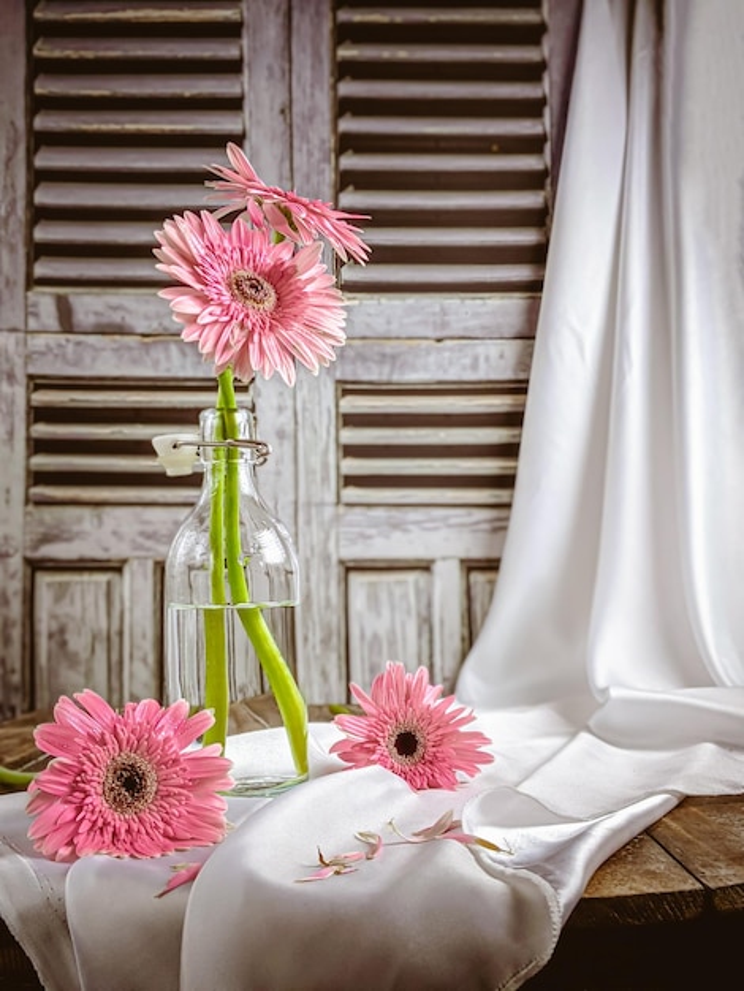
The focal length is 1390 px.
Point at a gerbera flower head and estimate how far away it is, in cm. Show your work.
Position in the image: (125, 781)
Edge pixels: (29, 785), (231, 779)
Size in pixels = √((231 − 29)² + (785 − 779)²) = 202 px
Actual size ≈ 9.6 cm
Distance from the camera = focal length × actual size / size in pixels = 1390 × 9.6 / 202 = 66.1 cm
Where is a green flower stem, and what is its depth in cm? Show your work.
Position in the image: (242, 594)
Edge pixels: (220, 375), (299, 774)
Size in pixels = √((299 − 220)² + (774 − 375)²) = 407 px
Actual size ≈ 21.0 cm
Distance from the camera = focal length × actual size / size in pixels = 1390 × 21.0 / 407 = 71.7 cm
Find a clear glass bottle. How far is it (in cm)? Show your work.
Position in the image: (235, 608)
Edge pixels: (216, 412), (254, 792)
Size in pixels = √((254 − 216)² + (792 − 412)²) = 382 px
Actual size ≈ 19.9 cm
Distance from the camera = focal length × actual size / size in pixels = 1390 × 19.9 / 382 = 72.4 cm
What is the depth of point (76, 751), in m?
0.654
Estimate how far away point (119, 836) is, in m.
0.651
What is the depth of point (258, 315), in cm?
68.8
